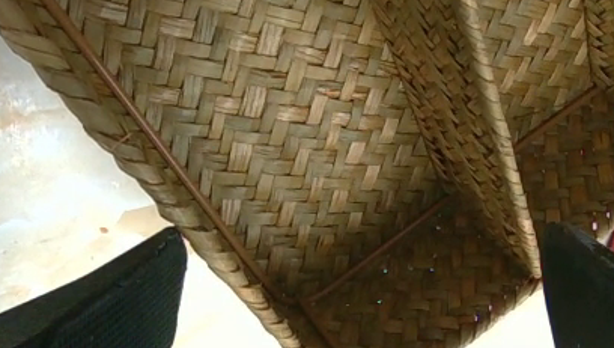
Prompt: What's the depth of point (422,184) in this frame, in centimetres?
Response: Around 26.0 cm.

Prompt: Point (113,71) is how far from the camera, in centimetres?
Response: Around 18.4 cm.

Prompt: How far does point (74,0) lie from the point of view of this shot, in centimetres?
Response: Around 17.0 cm.

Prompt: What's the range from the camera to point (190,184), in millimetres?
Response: Around 211 mm.

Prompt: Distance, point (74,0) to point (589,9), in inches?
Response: Around 7.3 in.

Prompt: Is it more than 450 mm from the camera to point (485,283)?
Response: No.

